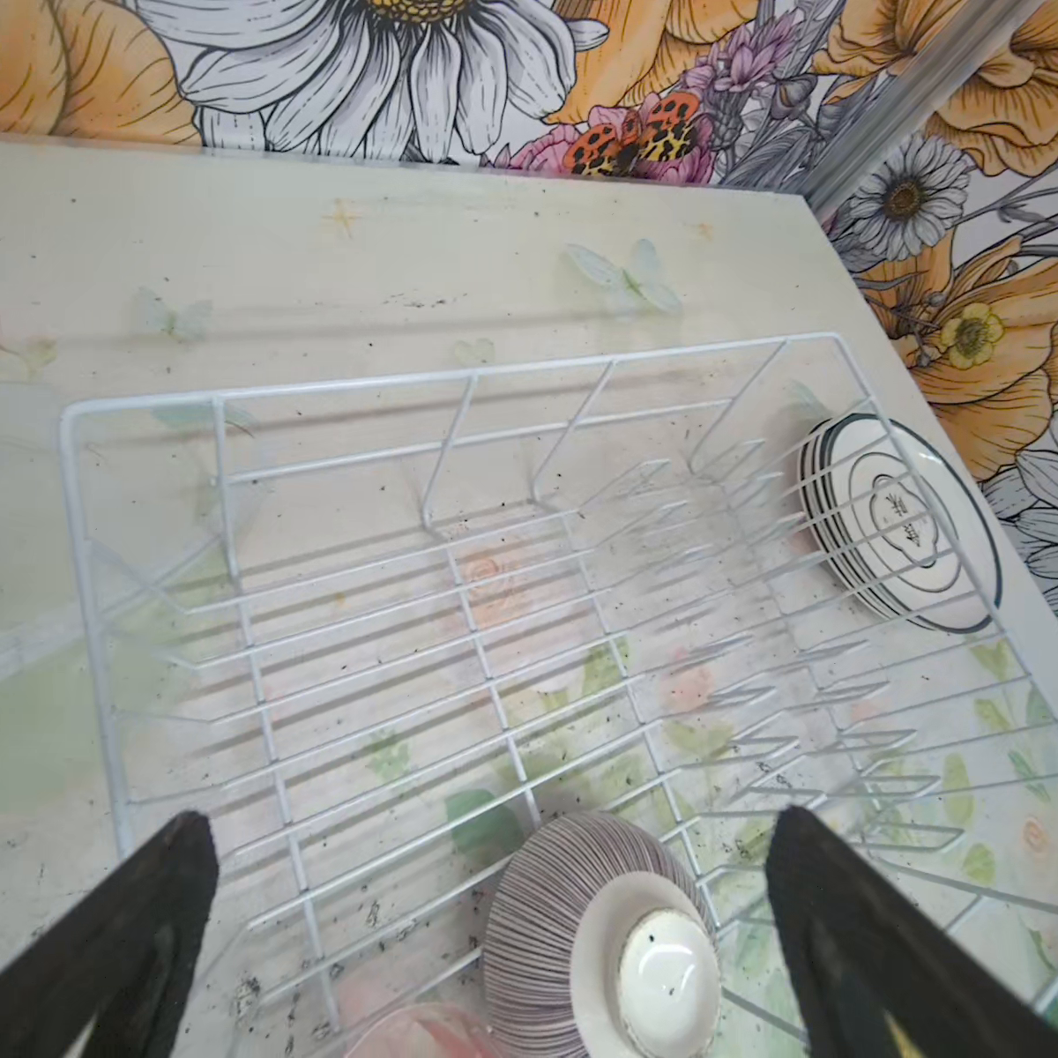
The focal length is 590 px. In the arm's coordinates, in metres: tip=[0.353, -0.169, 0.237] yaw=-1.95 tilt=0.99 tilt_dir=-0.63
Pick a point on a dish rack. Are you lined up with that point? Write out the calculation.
Dish rack: pixel (508, 607)
Where the gripper would land if lowered straight down: (324, 847)
Error right in the picture ≈ 0.094 m
Error up in the picture ≈ 0.120 m
Picture right, in the arm's axes = (cos(yaw), sin(yaw)) = (cos(-1.95), sin(-1.95)) = (-0.370, -0.929)
Picture up, in the arm's axes = (-sin(yaw), cos(yaw)) = (0.929, -0.370)
Move = error right * picture right + error up * picture up = 0.094 * (-0.370, -0.929) + 0.120 * (0.929, -0.370) = (0.077, -0.132) m
Target = tip + move = (0.353, -0.169) + (0.077, -0.132) = (0.430, -0.301) m
Length of the move = sqrt(0.077^2 + (-0.132)^2) = 0.153 m
Lined up (within 0.02 m)? 0.153 >= 0.02, so no
